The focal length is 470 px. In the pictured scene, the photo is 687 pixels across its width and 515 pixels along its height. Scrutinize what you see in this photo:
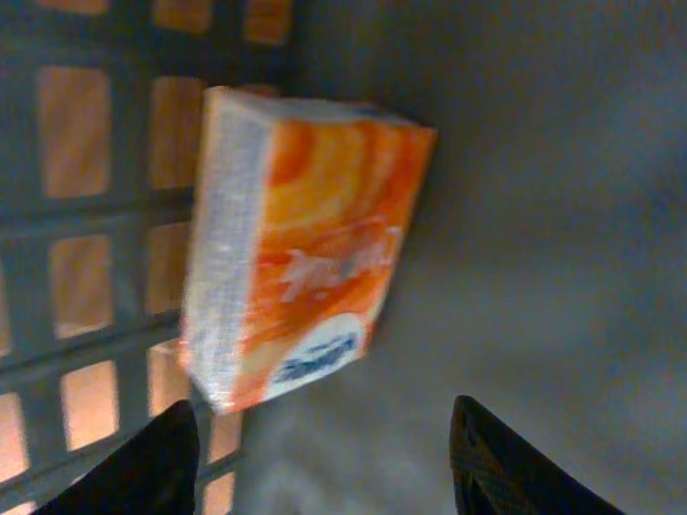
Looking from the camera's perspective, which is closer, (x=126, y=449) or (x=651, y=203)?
(x=126, y=449)

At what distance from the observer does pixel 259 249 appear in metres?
0.100

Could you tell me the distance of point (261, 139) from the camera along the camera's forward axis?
9.1cm

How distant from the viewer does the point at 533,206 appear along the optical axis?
0.107 metres

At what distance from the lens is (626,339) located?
102mm

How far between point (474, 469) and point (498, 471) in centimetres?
1.2

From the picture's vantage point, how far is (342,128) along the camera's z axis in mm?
101

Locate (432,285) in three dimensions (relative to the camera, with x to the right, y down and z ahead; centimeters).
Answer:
(2.4, 0.8, 12.8)

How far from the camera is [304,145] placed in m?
0.095

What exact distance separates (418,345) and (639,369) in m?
0.054

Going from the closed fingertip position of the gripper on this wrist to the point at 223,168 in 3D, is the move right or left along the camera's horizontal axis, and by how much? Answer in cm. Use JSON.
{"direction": "left", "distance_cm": 2.2}

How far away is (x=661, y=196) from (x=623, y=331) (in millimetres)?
29

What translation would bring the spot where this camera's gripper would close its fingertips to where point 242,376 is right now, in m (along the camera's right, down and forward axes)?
(-0.021, -0.004, 0.019)

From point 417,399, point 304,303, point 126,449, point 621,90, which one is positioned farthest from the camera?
point 417,399

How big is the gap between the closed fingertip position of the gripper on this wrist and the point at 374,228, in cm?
5.1

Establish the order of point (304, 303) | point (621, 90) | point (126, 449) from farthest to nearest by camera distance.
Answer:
1. point (304, 303)
2. point (621, 90)
3. point (126, 449)

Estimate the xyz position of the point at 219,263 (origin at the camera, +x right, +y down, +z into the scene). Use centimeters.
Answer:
(-2.9, 0.1, 10.8)

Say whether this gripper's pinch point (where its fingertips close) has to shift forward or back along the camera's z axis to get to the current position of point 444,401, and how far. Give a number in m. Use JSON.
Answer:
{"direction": "forward", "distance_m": 0.040}

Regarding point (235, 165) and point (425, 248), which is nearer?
point (235, 165)

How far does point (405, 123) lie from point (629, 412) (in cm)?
8.4

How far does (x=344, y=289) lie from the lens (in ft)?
0.412

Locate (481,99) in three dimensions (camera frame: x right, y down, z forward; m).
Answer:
(0.032, -0.037, 0.109)

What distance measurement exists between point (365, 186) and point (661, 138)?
0.060 m

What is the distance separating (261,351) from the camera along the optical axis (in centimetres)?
11.4

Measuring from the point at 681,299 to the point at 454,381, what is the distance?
58mm

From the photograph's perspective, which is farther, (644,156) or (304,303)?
(304,303)

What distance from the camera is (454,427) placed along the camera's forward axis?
0.093m
